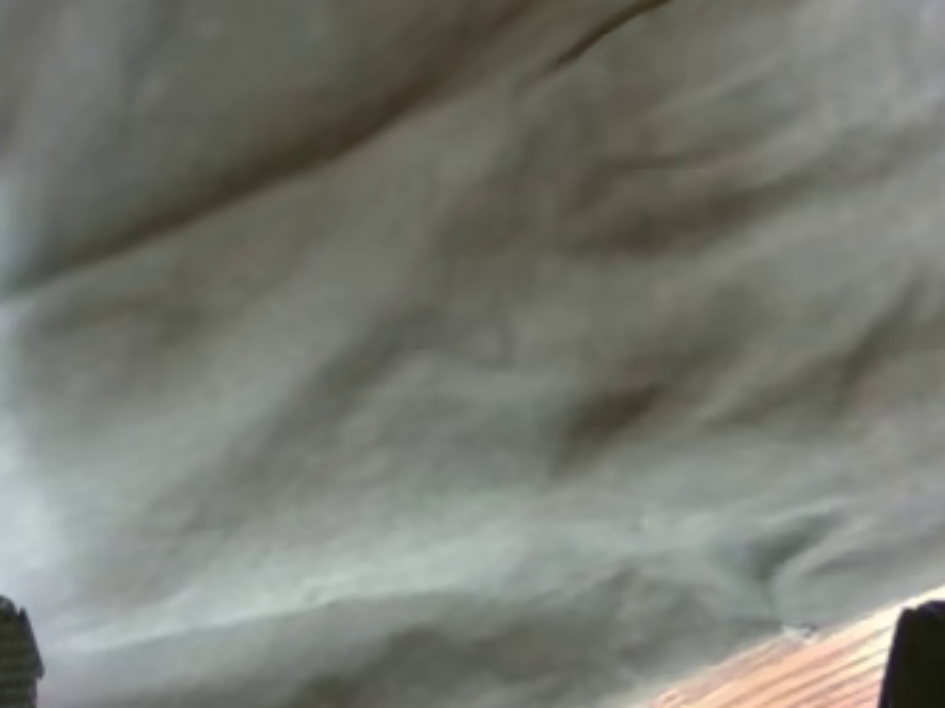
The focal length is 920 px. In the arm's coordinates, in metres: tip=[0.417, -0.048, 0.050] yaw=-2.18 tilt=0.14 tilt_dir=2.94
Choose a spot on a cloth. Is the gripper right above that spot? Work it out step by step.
Cloth: at (314, 229)
Spot straight below the gripper: (441, 344)
Offset right in the picture ≈ -0.018 m
Offset up in the picture ≈ 0.020 m
Picture right, in the arm's axes = (cos(yaw), sin(yaw)) = (cos(-2.18), sin(-2.18)) = (-0.572, -0.820)
Picture up, in the arm's axes = (-sin(yaw), cos(yaw)) = (0.820, -0.572)
Move = offset right × picture right + offset up × picture up = -0.018 × (-0.572, -0.820) + 0.020 × (0.820, -0.572) = (0.027, 0.003) m
New position = tip + move = (0.417, -0.048) + (0.027, 0.003) = (0.444, -0.045) m
Distance to move = √(0.027² + 0.003²) = 0.027 m
Lined up (within 0.02 m)? 0.027 ≥ 0.02, so no
